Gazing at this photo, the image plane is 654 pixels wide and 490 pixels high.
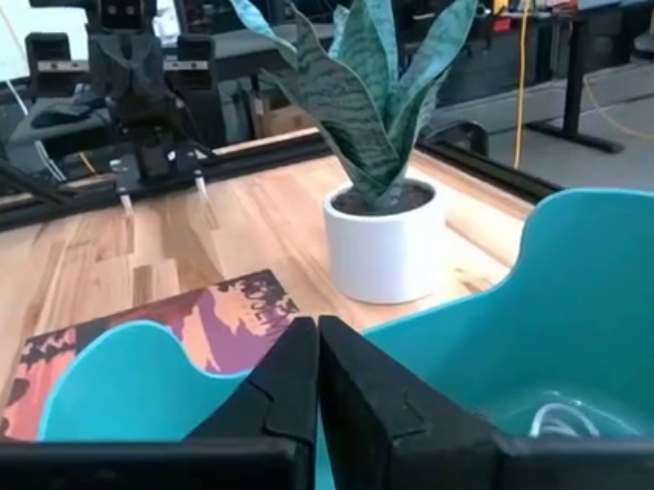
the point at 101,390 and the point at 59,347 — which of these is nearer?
the point at 101,390

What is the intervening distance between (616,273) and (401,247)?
0.15m

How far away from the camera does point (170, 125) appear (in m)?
0.69

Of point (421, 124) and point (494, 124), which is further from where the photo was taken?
point (494, 124)

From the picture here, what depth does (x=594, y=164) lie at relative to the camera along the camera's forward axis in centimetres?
284.3

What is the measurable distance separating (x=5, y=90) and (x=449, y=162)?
3.17 meters

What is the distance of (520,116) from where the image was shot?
11.813 ft

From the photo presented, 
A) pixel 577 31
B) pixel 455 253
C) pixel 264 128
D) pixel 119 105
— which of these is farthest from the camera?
pixel 264 128

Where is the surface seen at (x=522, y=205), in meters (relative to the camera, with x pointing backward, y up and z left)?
(-0.530, 0.040, -0.196)

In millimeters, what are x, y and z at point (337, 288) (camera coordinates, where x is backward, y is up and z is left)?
(-424, -37, -7)

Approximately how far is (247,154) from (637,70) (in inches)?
187.31

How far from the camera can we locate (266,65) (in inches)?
42.14

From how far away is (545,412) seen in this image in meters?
0.28

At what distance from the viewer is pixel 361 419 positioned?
0.07 metres

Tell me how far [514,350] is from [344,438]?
227 mm

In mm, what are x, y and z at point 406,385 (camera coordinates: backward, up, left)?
(-73, -20, -11)

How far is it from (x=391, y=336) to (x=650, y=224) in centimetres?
12.7

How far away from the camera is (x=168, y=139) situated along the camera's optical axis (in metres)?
0.70

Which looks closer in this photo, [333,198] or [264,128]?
[333,198]

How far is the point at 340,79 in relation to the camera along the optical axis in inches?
12.23

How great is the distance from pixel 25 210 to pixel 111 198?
0.12 m

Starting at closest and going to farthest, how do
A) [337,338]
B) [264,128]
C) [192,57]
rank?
[337,338], [192,57], [264,128]

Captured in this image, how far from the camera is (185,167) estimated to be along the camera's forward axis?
0.71 metres
